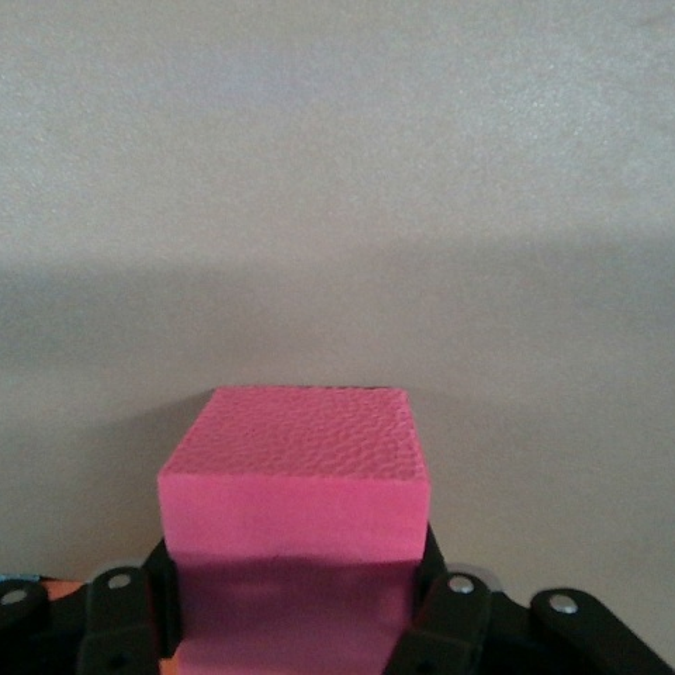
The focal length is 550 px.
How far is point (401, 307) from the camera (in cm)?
16.9
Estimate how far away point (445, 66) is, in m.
0.153
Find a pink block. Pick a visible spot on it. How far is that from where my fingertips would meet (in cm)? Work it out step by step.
Where the fingertips would meet: pixel (304, 549), depth ~ 16.4 cm
Pink block: pixel (296, 485), depth ~ 11.7 cm
Ahead = object depth - fingertip depth = 11.7 - 16.4 = -4.7 cm
Right of the fingertips ~ 0.1 cm
Down from the fingertips ~ -3.2 cm
Total distance = sqrt(ahead**2 + right**2 + down**2) = sqrt((-4.7)**2 + 0.1**2 + (-3.2)**2) = 5.7 cm
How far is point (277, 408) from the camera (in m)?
0.154
